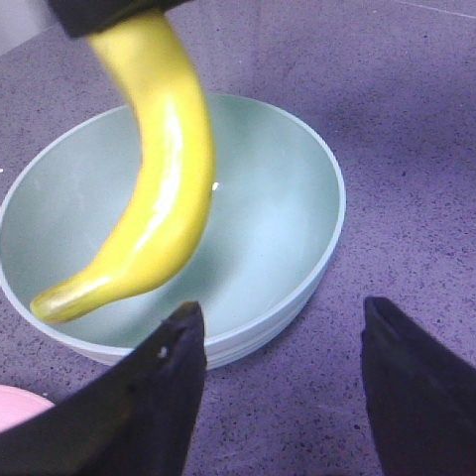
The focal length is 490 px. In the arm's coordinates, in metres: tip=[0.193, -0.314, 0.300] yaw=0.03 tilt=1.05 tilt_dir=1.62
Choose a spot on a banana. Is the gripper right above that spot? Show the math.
Banana: pixel (161, 169)
Going straight down, the gripper lands: below the picture
Offset right in the picture ≈ -0.046 m
Offset up in the picture ≈ 0.086 m
Picture right, in the arm's axes = (cos(yaw), sin(yaw)) = (cos(0.03), sin(0.03)) = (1.000, 0.030)
Picture up, in the arm's axes = (-sin(yaw), cos(yaw)) = (-0.030, 1.000)
Move = offset right * picture right + offset up * picture up = -0.046 * (1.000, 0.030) + 0.086 * (-0.030, 1.000) = (-0.049, 0.085) m
Target = tip + move = (0.193, -0.314) + (-0.049, 0.085) = (0.144, -0.229) m
Distance to move = sqrt((-0.049)^2 + 0.085^2) = 0.098 m
Lined up (within 0.02 m)? 0.098 >= 0.02, so no
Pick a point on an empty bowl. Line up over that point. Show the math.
Empty bowl: pixel (260, 228)
Going straight down, the gripper lands: below the picture
Offset right in the picture ≈ -0.016 m
Offset up in the picture ≈ 0.176 m
Picture right, in the arm's axes = (cos(yaw), sin(yaw)) = (cos(0.03), sin(0.03)) = (1.000, 0.030)
Picture up, in the arm's axes = (-sin(yaw), cos(yaw)) = (-0.030, 1.000)
Move = offset right * picture right + offset up * picture up = -0.016 * (1.000, 0.030) + 0.176 * (-0.030, 1.000) = (-0.021, 0.176) m
Target = tip + move = (0.193, -0.314) + (-0.021, 0.176) = (0.172, -0.138) m
Distance to move = sqrt((-0.021)^2 + 0.176^2) = 0.177 m
Lined up before moving (within 0.02 m)? 0.177 >= 0.02, so no
